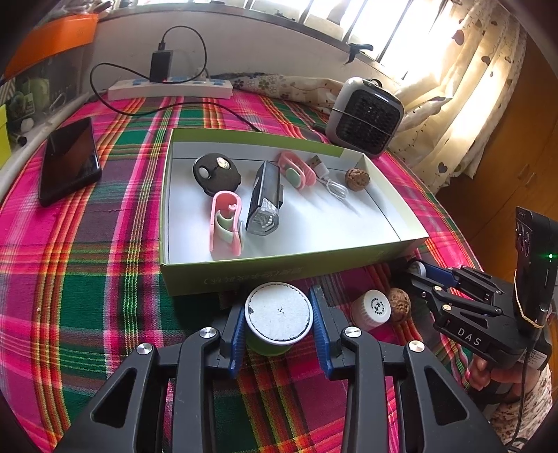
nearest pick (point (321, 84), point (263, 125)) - point (263, 125)
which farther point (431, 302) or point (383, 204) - point (383, 204)
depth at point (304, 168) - 220 mm
